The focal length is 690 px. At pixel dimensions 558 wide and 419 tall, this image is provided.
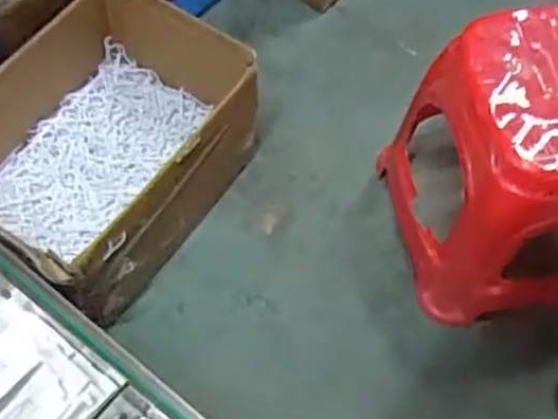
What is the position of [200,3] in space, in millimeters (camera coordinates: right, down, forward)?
(-130, -343, 1172)

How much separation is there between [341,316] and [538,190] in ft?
1.027

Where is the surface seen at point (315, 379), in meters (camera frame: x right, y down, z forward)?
(0.045, 0.210, 0.834)

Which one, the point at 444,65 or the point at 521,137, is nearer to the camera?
the point at 521,137

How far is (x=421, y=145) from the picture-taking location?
1014mm

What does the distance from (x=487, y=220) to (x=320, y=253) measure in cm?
25.2

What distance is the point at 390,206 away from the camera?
0.992 meters

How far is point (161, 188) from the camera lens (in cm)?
79.1

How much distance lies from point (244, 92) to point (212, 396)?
372 millimetres

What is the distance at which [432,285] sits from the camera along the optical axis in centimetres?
86.1

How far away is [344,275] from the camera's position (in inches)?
36.36

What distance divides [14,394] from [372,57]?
0.864 metres

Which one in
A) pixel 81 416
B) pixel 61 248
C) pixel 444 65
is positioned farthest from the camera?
pixel 61 248

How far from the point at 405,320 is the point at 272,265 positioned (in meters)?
0.191

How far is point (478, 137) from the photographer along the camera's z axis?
76.8cm

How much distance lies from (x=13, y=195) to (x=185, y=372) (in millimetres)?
332

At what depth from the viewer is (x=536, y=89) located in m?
0.720

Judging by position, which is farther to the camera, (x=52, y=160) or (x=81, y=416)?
(x=52, y=160)

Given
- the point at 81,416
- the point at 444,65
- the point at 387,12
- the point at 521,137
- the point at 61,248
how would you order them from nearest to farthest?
the point at 81,416 → the point at 521,137 → the point at 444,65 → the point at 61,248 → the point at 387,12

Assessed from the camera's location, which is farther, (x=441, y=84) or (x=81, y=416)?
(x=441, y=84)

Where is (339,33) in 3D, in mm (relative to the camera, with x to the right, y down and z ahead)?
(102, -291, 1152)

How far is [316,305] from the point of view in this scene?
35.23 inches

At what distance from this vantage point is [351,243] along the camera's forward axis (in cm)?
95.0
